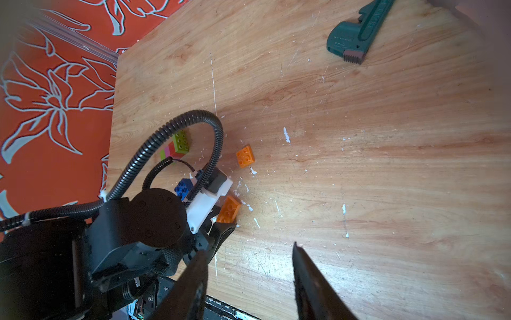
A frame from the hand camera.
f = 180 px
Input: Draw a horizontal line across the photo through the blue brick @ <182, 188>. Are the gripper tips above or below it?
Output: Below
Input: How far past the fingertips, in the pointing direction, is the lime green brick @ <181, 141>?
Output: 0.345 m
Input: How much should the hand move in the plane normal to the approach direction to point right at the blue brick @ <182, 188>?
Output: Left by 0.137 m, down by 0.125 m
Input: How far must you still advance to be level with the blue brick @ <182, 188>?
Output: 0.228 m
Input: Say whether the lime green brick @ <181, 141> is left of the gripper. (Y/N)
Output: Y
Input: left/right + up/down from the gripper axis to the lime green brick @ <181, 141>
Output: Left by 0.173 m, down by 0.080 m
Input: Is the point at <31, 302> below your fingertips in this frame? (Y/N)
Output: Y
